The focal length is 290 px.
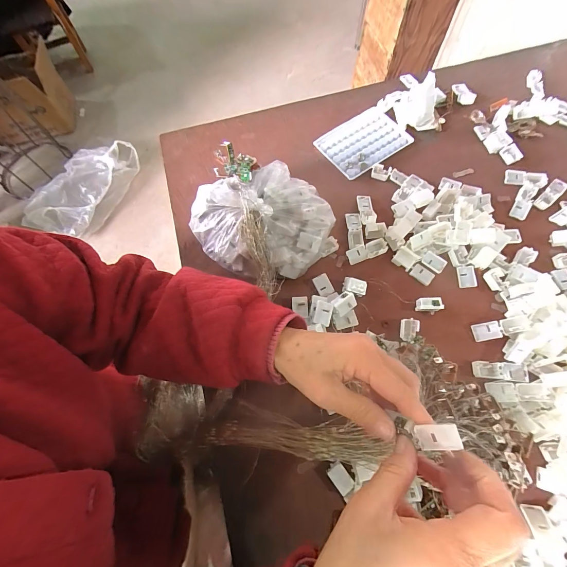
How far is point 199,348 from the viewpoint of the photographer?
10.73 inches

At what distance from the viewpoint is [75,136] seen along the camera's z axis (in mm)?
1535

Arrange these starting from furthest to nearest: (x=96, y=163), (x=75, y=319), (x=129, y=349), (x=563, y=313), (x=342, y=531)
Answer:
(x=96, y=163) > (x=563, y=313) > (x=129, y=349) > (x=75, y=319) > (x=342, y=531)

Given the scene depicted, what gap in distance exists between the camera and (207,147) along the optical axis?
0.47m

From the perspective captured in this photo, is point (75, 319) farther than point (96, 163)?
No

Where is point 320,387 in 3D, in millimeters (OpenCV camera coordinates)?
(28, 79, 224)

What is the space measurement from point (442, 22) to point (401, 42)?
0.409 ft

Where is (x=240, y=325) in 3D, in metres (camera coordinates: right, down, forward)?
(-0.039, 0.037, 0.261)

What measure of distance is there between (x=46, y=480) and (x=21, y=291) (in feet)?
0.44

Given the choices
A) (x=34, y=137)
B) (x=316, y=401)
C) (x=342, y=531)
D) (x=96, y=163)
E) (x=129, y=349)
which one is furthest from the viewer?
(x=34, y=137)

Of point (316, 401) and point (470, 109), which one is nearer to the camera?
point (316, 401)

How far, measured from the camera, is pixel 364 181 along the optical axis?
441 millimetres

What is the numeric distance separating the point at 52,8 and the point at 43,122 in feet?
2.12

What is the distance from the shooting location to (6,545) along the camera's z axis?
164 millimetres

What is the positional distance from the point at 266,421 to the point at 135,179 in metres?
1.45

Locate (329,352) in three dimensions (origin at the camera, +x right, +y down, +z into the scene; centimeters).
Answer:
(3.7, 5.5, 23.3)

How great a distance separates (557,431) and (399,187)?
0.34 m

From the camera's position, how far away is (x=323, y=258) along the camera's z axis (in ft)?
1.30

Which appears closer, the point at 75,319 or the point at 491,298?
the point at 75,319

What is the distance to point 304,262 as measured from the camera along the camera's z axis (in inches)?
14.10

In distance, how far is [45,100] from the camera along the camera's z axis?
4.496 feet

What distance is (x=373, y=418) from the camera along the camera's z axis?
218 mm

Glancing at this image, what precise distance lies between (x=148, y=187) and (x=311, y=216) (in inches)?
49.83
